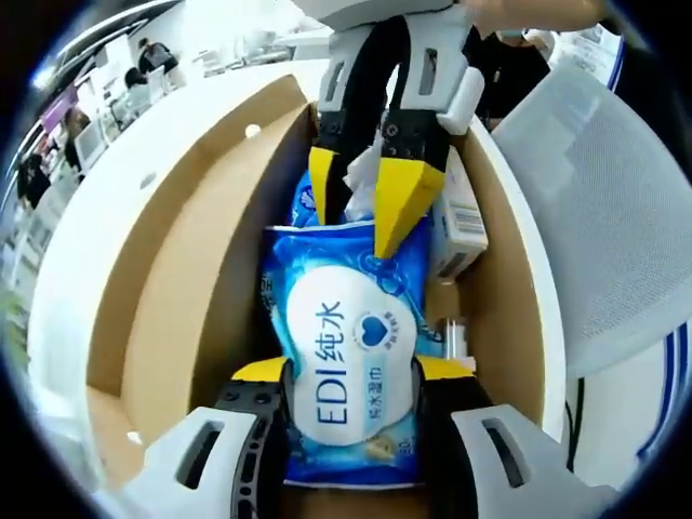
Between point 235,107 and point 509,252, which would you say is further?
point 235,107

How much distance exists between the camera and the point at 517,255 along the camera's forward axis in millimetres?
113

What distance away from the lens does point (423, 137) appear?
3.00 inches

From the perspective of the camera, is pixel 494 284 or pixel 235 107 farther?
pixel 235 107

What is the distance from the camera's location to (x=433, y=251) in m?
0.17

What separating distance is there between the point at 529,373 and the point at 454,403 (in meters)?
0.06

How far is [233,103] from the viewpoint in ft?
1.24

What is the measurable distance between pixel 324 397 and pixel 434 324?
4.18 inches

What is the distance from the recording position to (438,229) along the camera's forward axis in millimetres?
163

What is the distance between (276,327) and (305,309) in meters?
0.02

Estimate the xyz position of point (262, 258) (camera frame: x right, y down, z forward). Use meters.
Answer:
(-0.053, 0.000, 0.125)

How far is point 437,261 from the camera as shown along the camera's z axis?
16.9cm

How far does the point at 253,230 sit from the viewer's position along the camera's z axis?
0.12 metres

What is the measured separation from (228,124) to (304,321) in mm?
233

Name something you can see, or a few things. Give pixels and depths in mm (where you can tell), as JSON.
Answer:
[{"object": "open brown cardboard shoe box", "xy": [178, 292]}, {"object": "grey mesh chair", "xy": [606, 215]}, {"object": "small white carton", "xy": [458, 222], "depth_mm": 144}]

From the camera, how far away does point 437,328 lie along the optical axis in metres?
0.16

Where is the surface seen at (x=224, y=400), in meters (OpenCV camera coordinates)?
(-0.049, 0.054, 0.064)

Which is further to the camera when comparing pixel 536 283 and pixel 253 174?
pixel 536 283
